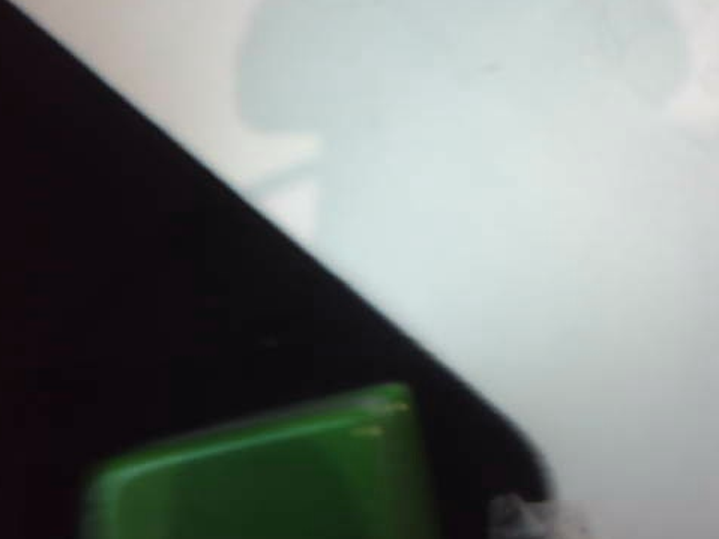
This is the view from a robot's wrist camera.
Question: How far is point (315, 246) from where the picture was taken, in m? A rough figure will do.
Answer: 0.12m

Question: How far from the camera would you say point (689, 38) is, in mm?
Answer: 124mm

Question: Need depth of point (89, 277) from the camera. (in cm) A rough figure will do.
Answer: 12cm

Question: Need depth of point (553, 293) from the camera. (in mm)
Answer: 120mm

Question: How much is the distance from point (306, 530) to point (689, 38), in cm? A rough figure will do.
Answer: 11cm

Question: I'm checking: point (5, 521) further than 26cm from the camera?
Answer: nope

